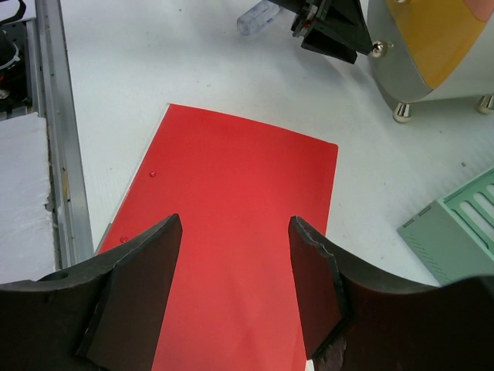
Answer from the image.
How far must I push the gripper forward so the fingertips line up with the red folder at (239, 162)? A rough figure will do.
19 centimeters.
